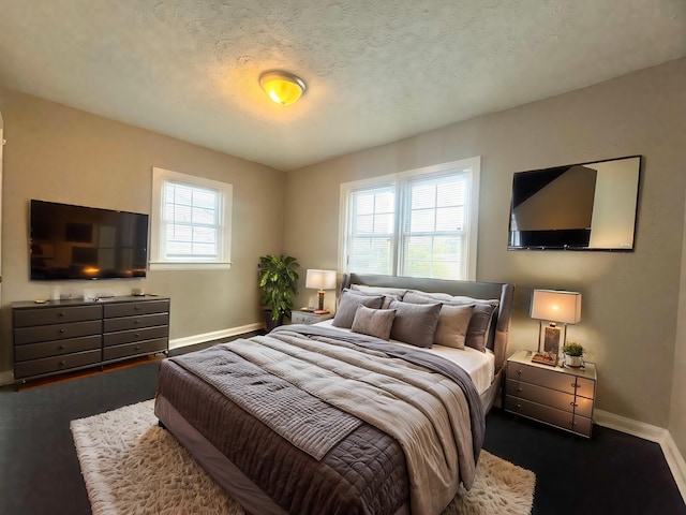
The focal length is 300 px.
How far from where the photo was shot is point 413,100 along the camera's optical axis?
292 centimetres

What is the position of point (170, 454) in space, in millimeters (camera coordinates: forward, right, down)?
(1964, -1125, 1286)

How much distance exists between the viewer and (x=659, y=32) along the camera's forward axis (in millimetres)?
1991

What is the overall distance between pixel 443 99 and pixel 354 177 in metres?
1.75

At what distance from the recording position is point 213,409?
1.67m

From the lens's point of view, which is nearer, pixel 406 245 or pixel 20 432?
pixel 20 432

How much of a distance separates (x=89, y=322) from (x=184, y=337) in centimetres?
127

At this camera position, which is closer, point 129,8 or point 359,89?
point 129,8

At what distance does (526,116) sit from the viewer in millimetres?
2928

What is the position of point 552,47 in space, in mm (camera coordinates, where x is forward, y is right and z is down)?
(2154, 1503, -1503)

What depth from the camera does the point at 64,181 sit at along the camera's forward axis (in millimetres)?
3260

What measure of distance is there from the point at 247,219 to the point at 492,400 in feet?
13.6

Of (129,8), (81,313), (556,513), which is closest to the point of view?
(556,513)

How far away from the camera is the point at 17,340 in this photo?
9.10ft

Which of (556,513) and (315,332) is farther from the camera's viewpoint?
(315,332)

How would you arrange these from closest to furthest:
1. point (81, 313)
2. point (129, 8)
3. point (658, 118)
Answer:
point (129, 8)
point (658, 118)
point (81, 313)

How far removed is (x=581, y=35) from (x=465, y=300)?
217 cm

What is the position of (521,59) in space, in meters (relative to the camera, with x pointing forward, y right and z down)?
(2.29, 1.36, -1.51)

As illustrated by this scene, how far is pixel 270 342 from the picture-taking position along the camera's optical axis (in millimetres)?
2486

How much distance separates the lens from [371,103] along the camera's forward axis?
3000 mm

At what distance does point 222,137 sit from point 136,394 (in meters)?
3.13

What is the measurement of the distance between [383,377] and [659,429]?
225 cm

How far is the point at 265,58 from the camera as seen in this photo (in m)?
2.37
